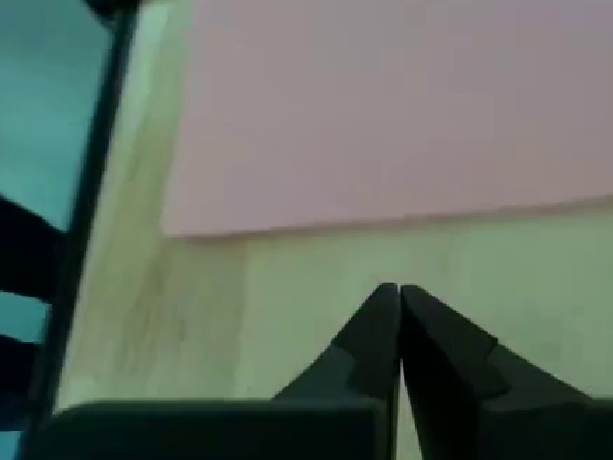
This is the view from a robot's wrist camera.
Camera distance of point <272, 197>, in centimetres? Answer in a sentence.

Point <272, 197> sits 21.0 centimetres from the camera.

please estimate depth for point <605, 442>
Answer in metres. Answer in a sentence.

The camera sees point <605, 442> at a depth of 0.033 metres.

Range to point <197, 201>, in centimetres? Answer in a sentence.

The range from the camera to point <197, 201> is 22.7 centimetres.

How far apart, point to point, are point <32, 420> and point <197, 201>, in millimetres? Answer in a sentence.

Measured in 3D, the distance from point <32, 420> to point <197, 201> is 132 millimetres.

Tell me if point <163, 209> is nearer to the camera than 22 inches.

yes

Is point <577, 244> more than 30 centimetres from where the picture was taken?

no

